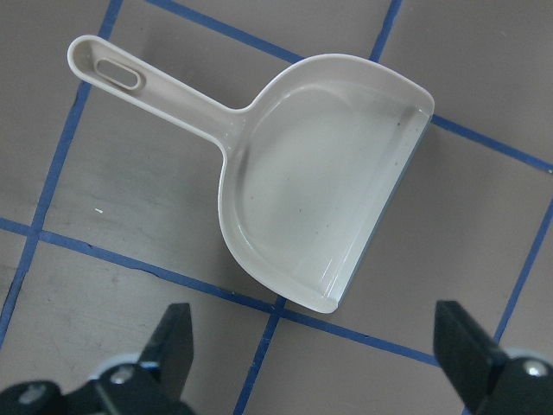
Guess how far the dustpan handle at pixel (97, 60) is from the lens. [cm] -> approx. 29.2 centimetres
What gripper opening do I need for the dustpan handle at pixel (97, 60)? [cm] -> approx. 3.2 centimetres
